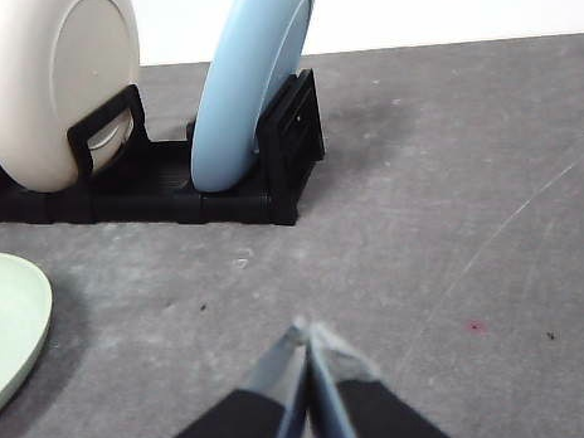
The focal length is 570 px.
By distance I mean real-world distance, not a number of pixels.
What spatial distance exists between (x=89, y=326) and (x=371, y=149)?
0.288 metres

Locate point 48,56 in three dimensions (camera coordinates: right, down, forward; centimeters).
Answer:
(-16.4, -11.0, 39.3)

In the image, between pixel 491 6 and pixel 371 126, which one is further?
pixel 491 6

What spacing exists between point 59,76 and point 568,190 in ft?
1.219

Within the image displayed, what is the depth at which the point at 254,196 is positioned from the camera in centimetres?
43.1

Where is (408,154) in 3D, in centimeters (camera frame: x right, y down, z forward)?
(10.2, -5.7, 49.6)

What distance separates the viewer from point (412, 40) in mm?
746

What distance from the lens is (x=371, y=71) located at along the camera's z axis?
0.694m

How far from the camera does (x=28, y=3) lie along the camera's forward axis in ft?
1.199

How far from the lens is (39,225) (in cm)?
48.4

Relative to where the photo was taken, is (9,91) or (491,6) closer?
(9,91)

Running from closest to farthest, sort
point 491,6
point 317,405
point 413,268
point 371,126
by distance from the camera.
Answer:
point 317,405, point 413,268, point 371,126, point 491,6

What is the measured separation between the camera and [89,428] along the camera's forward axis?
27.6 cm

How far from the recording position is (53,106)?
0.413 meters

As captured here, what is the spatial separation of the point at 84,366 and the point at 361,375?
256 millimetres

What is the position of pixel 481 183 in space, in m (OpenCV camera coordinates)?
(0.145, -0.028, 0.432)

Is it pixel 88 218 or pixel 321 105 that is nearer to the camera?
pixel 88 218

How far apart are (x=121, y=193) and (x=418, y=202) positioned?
247 mm

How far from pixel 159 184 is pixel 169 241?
8.8 centimetres

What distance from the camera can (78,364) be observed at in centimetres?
32.0

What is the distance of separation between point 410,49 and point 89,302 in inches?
21.24

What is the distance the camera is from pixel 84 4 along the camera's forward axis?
422 mm

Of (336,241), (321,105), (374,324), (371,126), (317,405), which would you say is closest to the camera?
(317,405)
